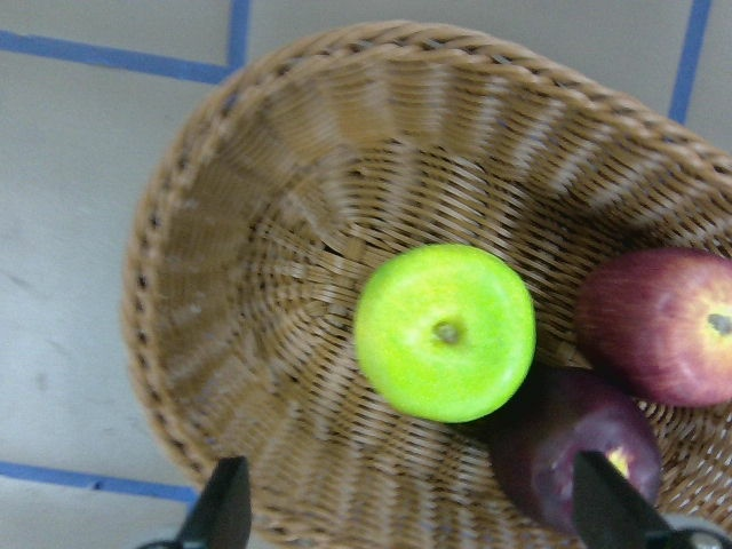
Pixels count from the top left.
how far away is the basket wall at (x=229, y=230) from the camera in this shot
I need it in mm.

260 mm

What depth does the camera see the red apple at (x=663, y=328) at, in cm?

22.0 cm

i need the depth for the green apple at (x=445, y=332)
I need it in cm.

22.4 cm

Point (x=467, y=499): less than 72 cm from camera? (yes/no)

Yes

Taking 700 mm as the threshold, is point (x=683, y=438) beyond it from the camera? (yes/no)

No

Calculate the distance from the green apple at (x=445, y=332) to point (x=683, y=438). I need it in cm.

18.0 cm

